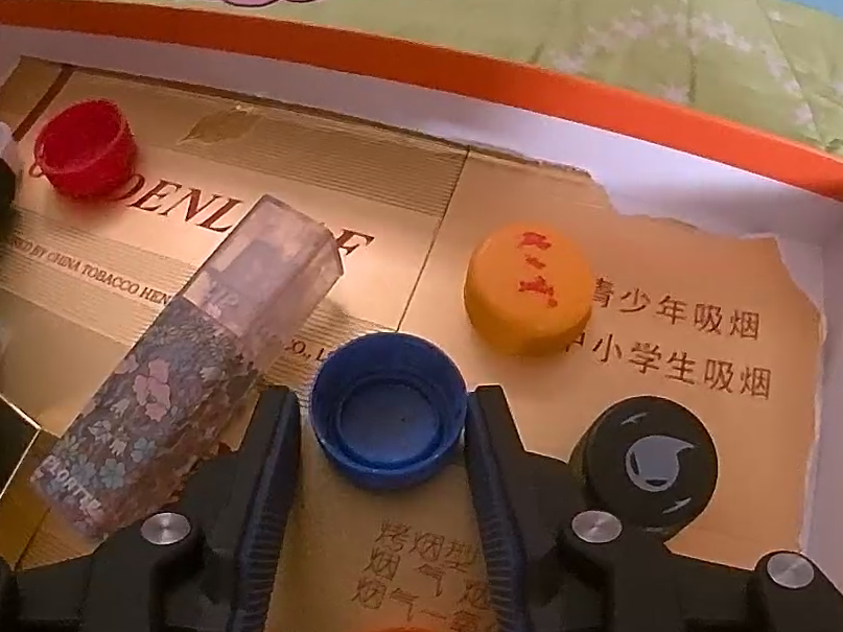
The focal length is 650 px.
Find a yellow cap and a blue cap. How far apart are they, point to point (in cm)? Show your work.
Yellow cap: at (525, 290), depth ≈ 13.7 cm
Blue cap: at (388, 426), depth ≈ 12.5 cm
Difference across the image ≈ 4.0 cm
Depth difference = 13.7 − 12.5 = 1.2 cm
Straight-line distance = √(difference across the image² + depth difference²) = √(4.0² + 1.2²) = 4.2 cm
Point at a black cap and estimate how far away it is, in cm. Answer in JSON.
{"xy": [650, 468], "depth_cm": 10.9}
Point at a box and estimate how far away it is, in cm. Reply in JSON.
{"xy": [399, 75], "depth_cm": 16.5}
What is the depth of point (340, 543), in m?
0.117
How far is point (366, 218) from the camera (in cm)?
16.3
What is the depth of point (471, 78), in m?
0.158
